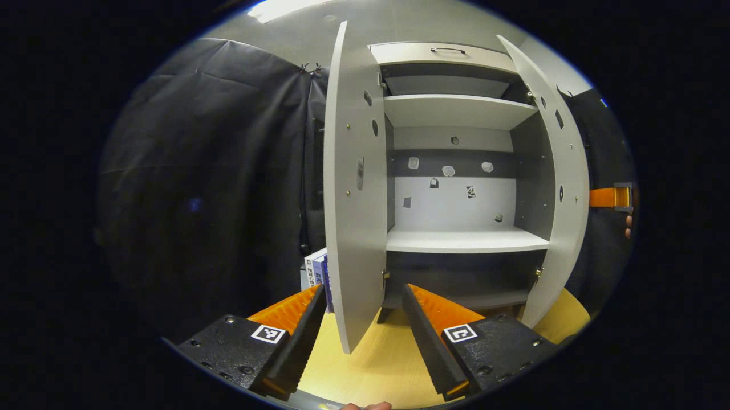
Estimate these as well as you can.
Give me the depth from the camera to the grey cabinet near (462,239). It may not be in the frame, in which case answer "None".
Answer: Roughly 456 millimetres.
